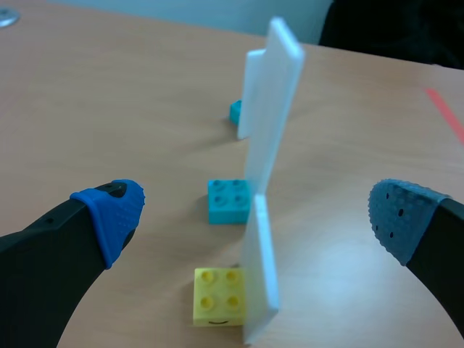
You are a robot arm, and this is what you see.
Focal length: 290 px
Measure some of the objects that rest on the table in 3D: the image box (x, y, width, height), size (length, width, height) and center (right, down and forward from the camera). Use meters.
yellow toy block: [193, 268, 53, 58], [0.032, 0.030, 0.026], [-0.009, 0.081, 0.182] m

